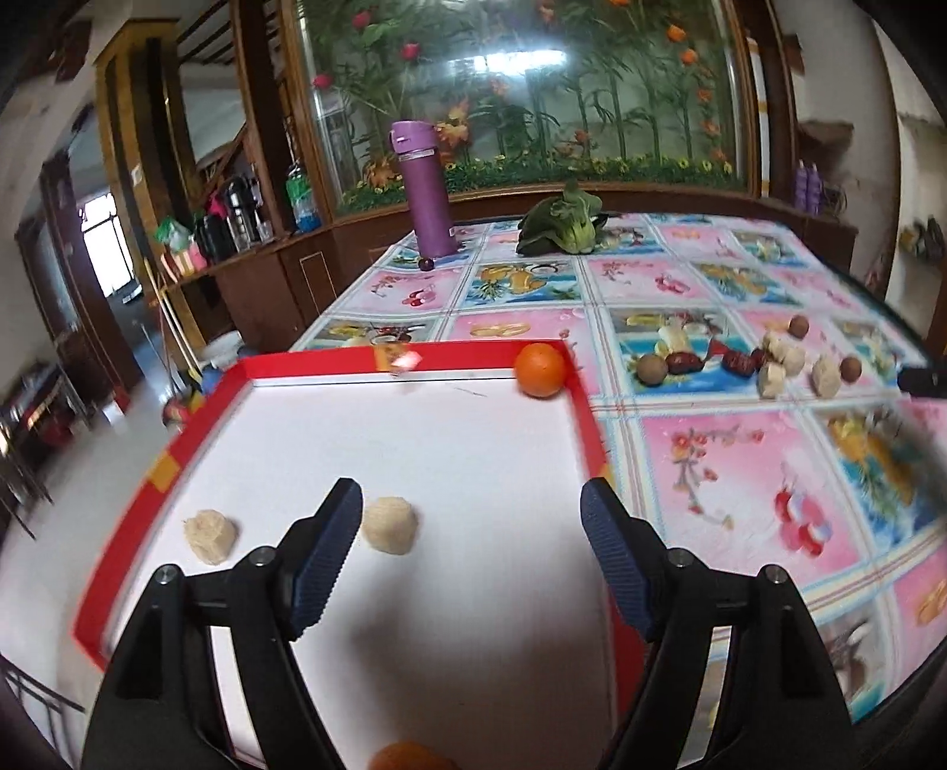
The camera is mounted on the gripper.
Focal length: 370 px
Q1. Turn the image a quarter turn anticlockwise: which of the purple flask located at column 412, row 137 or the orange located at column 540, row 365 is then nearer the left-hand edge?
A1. the purple flask

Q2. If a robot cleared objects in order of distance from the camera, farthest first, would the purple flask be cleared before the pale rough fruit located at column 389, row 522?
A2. yes

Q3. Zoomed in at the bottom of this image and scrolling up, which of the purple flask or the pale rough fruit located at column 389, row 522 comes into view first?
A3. the pale rough fruit

